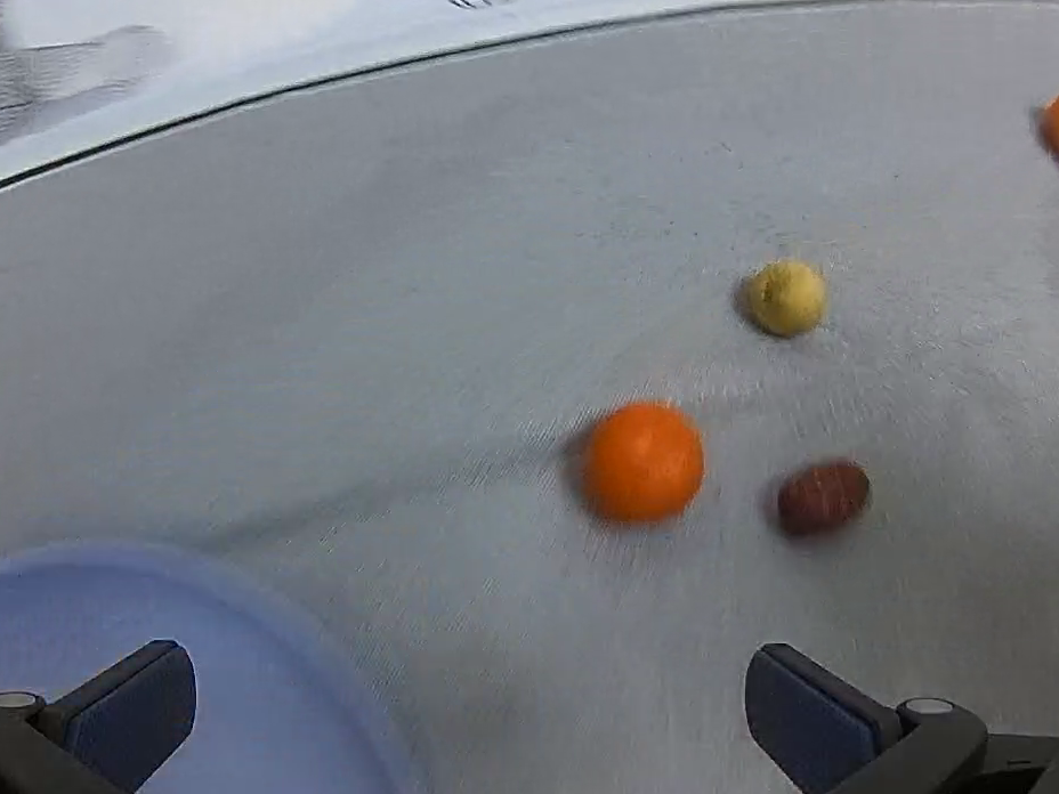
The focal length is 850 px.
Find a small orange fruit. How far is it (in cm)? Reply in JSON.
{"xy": [644, 462], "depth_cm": 23.7}
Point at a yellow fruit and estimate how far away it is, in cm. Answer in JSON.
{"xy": [783, 298], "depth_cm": 26.8}
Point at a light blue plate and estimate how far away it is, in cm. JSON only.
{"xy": [294, 771], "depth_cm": 21.3}
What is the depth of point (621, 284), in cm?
29.0
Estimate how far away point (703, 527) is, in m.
0.250
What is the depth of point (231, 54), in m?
0.354
